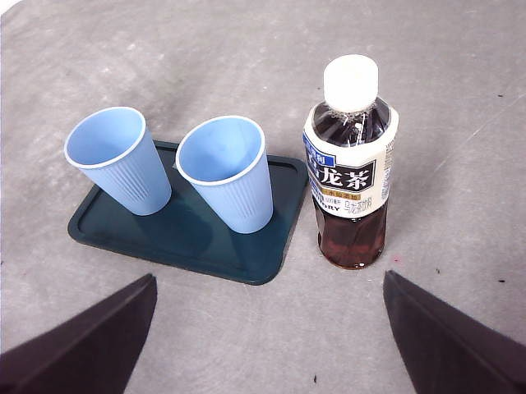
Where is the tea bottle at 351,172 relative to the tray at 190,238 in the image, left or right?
Right

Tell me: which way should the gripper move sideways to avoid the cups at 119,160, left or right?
Right

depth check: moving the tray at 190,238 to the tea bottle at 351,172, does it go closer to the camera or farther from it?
Closer

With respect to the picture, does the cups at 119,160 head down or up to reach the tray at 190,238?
Down

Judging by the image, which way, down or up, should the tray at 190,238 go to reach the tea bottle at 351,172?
Up

